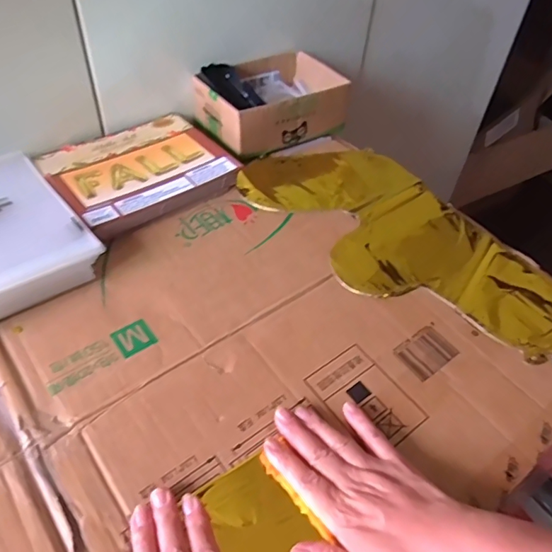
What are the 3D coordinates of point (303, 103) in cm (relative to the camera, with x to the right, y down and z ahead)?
(3.7, -23.0, 65.4)

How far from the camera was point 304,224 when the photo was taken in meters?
0.57

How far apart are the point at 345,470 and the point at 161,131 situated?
19.71 inches

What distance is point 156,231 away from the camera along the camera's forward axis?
55.6 cm

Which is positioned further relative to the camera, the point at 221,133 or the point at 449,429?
the point at 221,133

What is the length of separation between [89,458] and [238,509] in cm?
12.1

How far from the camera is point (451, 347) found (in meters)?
0.47

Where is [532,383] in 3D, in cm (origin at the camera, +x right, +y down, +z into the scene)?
(23.6, 9.9, 45.2)

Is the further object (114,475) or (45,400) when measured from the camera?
(45,400)

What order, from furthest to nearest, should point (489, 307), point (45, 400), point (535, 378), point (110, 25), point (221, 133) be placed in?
1. point (110, 25)
2. point (221, 133)
3. point (489, 307)
4. point (535, 378)
5. point (45, 400)

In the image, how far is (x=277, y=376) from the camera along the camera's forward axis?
17.10 inches

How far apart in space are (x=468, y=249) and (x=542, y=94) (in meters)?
1.57

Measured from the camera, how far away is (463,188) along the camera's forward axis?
6.798ft

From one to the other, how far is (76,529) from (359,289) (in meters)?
0.32

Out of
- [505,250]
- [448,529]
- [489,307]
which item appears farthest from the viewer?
[505,250]

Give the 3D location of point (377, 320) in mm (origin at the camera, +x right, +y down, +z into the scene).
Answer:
(100, 44, 482)

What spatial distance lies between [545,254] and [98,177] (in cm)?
203.2

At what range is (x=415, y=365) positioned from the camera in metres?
0.45

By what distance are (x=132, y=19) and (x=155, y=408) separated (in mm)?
683

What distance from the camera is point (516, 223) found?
6.784 ft

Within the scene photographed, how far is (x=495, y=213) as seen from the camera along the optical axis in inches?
81.73

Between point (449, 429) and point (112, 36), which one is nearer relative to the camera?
point (449, 429)

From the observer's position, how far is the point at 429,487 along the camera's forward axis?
34.6cm
